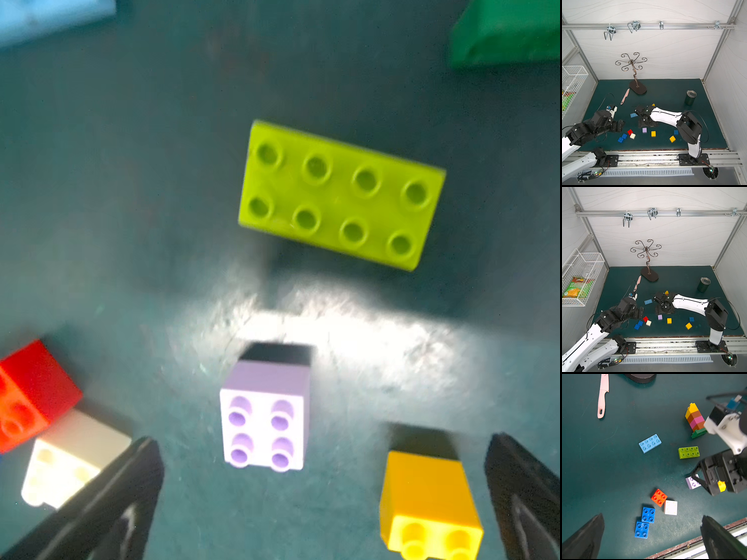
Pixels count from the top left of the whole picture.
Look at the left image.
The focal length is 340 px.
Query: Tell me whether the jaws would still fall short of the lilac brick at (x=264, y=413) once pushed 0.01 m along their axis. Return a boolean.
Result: true
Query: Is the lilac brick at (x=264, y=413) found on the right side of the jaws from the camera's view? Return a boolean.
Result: false
